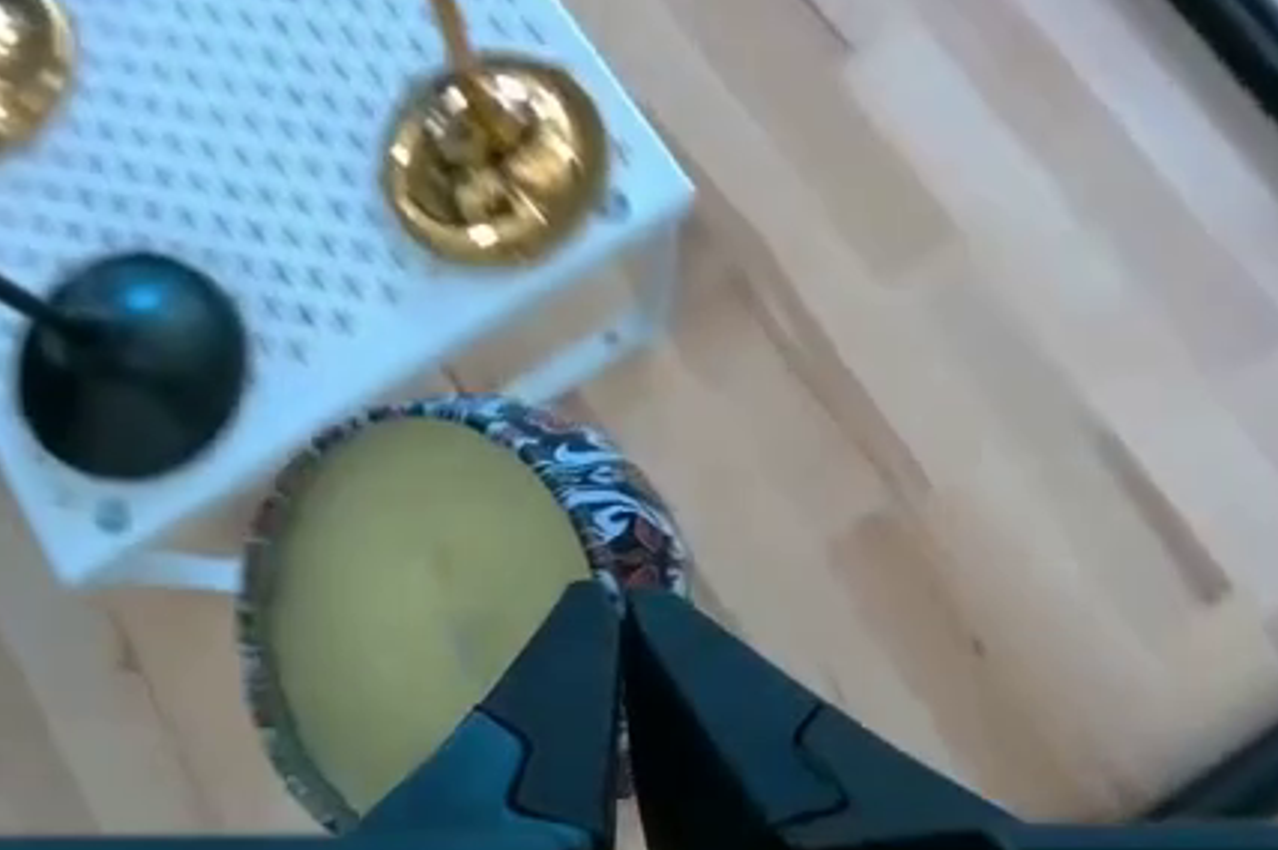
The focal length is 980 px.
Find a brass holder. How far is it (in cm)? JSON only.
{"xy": [501, 145], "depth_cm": 27.5}
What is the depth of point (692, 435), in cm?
41.4
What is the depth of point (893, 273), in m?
0.420
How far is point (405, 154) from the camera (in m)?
0.285
